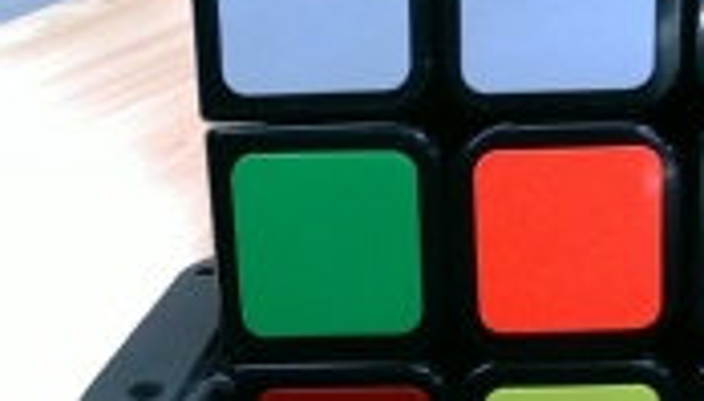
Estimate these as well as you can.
How much distance separates the camera from the cube seen at (x=568, y=216)? Answer: 3.1 inches
What distance separates the surface at (x=580, y=83) from the camera? Answer: 3.1 inches
Would you say the surface at (x=78, y=358) or the surface at (x=143, y=382) is farther from the camera? Answer: The surface at (x=78, y=358)
